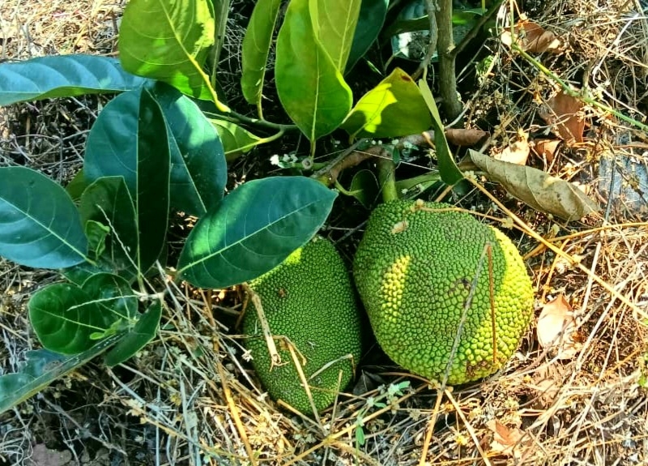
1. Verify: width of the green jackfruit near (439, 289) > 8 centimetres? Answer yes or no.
Yes.
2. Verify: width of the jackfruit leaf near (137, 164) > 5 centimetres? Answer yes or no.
Yes.
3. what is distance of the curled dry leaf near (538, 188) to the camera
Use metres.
The curled dry leaf near (538, 188) sits about 1.026 metres away.
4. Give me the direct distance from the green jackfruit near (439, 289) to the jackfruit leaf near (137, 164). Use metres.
Estimated: 0.320 metres.
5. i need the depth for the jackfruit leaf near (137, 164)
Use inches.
Maybe 35.1 inches.
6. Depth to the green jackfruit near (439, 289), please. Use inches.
Around 37.7 inches.
